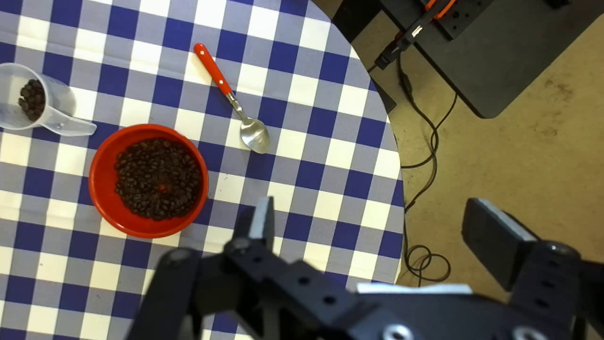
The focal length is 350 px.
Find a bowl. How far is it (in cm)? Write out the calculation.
Pixel: (103, 181)
Endpoints: (148, 123), (148, 238)
Apparent size = 238 - 123 = 115 px
Real size: about 16.1 cm
Depth = focal length * real size / apparent size = 350 * 16.1 / 115 = 49.0 cm
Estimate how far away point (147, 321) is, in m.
0.083
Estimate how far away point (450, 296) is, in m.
0.097
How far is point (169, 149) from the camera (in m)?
0.509
